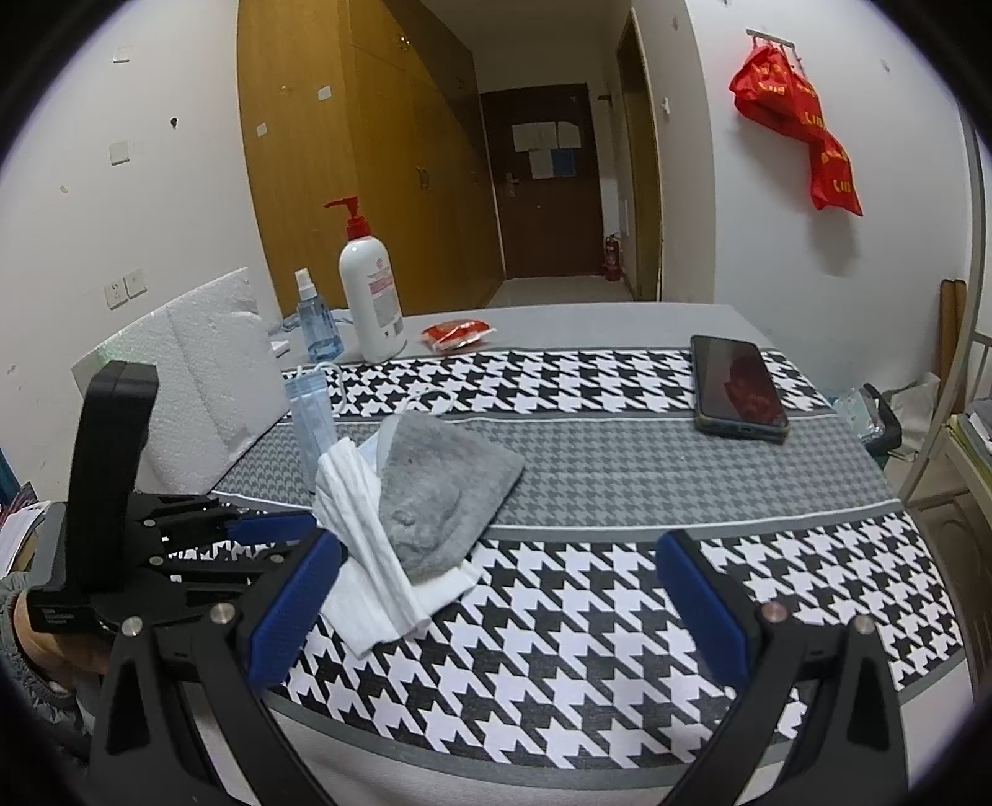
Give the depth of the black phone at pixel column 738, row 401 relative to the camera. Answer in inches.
Around 9.9 in.

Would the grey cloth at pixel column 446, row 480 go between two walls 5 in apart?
Yes

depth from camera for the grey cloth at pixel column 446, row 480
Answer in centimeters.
20.9 cm from the camera.

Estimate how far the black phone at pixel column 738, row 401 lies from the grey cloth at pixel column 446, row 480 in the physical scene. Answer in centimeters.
Approximately 22.5 cm.

